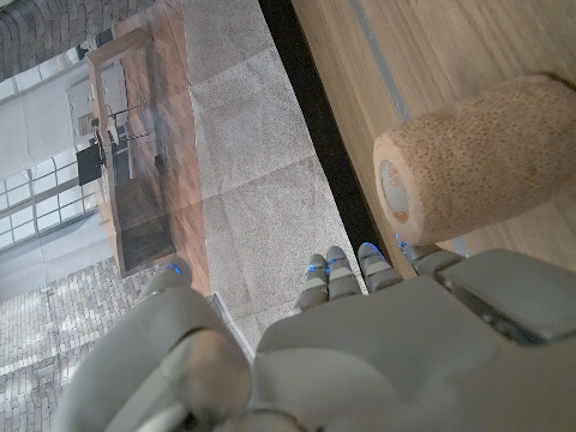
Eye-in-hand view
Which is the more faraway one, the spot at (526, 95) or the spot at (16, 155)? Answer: the spot at (16, 155)
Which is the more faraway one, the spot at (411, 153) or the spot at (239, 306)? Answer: the spot at (239, 306)
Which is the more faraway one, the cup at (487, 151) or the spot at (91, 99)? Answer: the spot at (91, 99)
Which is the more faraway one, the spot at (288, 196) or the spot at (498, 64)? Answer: the spot at (288, 196)
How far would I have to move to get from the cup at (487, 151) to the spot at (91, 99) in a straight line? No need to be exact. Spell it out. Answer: seventy-five centimetres
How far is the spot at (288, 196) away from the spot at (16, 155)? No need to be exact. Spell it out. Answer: sixty-five centimetres
